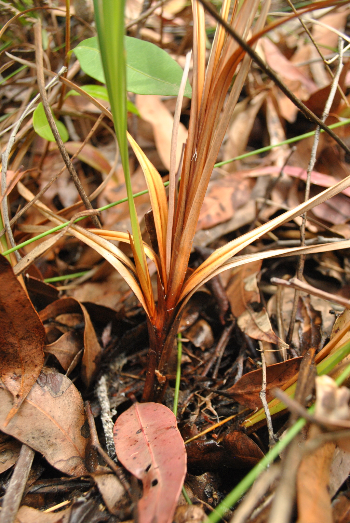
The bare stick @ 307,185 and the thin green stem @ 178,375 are 131 millimeters apart.
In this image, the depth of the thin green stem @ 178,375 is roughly 209 millimeters.
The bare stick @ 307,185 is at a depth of 214 millimeters.
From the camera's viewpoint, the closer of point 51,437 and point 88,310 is point 51,437.
